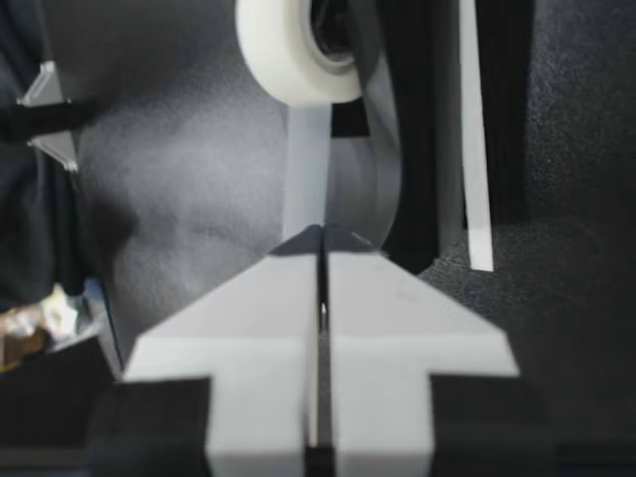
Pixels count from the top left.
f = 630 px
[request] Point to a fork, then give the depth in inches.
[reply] No fork in view, so I can't say.
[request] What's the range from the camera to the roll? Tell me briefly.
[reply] It's roughly 7.1 inches from the lens.
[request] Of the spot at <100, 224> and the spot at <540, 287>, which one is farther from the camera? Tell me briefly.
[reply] It would be the spot at <100, 224>.
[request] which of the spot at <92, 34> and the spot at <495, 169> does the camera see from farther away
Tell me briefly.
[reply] The spot at <92, 34>, I'd say.
